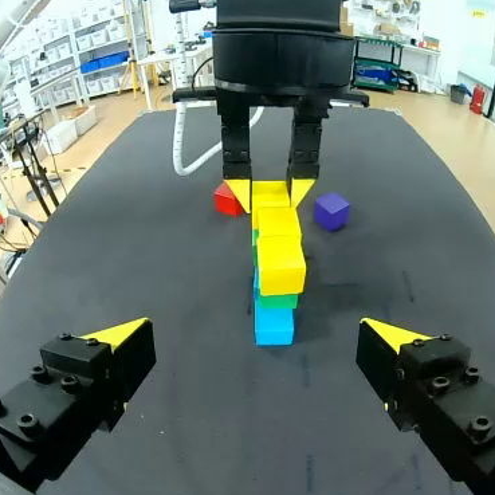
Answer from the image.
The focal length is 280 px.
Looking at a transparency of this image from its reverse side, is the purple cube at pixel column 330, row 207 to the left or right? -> left
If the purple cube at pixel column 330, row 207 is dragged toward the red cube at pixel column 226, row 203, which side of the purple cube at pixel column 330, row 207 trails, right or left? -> right
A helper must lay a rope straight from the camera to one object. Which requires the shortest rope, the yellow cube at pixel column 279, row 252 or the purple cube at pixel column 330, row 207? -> the yellow cube
